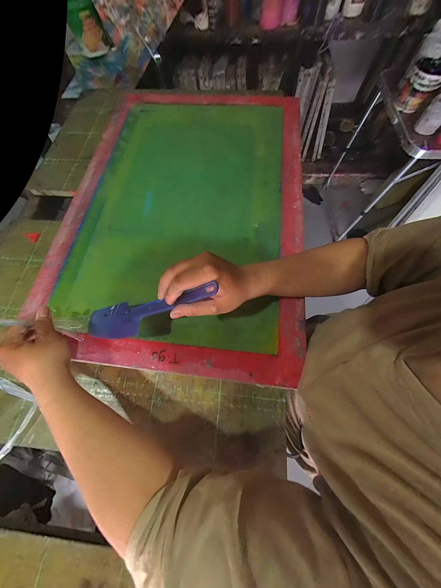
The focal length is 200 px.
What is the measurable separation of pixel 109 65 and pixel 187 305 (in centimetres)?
161.1

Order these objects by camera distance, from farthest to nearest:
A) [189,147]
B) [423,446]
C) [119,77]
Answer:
[119,77] > [189,147] > [423,446]

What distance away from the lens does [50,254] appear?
380 millimetres

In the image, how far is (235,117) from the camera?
514 mm

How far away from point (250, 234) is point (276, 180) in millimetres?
142

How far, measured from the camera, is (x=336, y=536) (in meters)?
0.12

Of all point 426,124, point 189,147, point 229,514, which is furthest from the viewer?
point 426,124

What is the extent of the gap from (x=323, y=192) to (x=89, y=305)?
6.458 ft

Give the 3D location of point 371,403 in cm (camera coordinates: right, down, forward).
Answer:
(12.6, 9.2, 16.7)

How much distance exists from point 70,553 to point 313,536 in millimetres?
324

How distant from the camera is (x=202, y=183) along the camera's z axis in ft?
1.36

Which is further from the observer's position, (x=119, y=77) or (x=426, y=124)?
(x=119, y=77)

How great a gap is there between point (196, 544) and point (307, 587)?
0.08 meters

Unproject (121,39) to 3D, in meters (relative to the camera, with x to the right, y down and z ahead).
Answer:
(-0.482, -1.244, 0.973)

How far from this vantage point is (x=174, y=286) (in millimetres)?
226

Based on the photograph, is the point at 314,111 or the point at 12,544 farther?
the point at 314,111

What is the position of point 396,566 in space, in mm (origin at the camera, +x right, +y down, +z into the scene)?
(87, 135, 99)

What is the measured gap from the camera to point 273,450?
0.28 m

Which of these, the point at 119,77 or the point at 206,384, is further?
the point at 119,77

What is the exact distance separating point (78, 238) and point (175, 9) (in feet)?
4.02

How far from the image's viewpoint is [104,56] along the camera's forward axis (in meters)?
1.05

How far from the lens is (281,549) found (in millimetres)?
126

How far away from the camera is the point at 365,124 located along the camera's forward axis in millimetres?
1361
